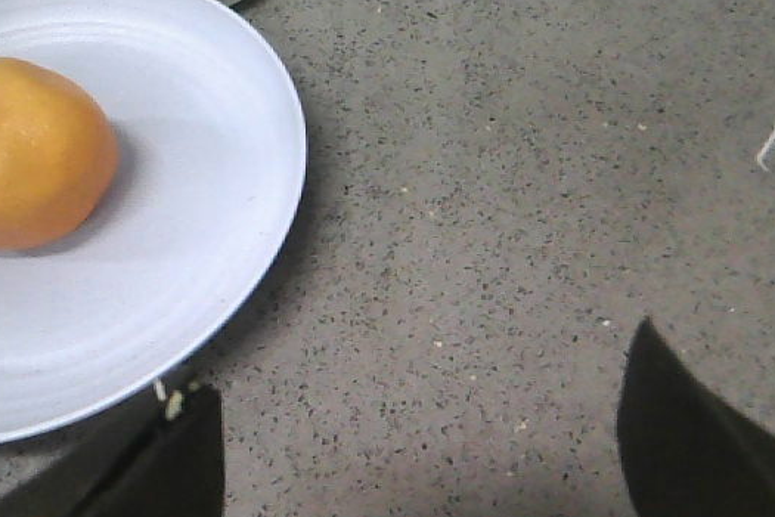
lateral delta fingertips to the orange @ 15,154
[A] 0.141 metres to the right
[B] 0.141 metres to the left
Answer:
[B] 0.141 metres to the left
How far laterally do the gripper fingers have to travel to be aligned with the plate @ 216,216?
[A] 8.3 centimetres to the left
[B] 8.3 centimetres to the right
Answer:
[A] 8.3 centimetres to the left
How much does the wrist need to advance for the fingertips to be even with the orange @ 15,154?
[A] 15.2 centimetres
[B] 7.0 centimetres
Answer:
[A] 15.2 centimetres
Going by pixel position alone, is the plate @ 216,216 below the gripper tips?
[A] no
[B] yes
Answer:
[A] no
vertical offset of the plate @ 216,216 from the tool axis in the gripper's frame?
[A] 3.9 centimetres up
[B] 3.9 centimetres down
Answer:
[B] 3.9 centimetres down
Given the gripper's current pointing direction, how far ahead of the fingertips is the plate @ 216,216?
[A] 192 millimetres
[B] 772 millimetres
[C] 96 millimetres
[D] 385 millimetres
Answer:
[A] 192 millimetres
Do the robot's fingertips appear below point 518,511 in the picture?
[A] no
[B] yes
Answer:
[A] no
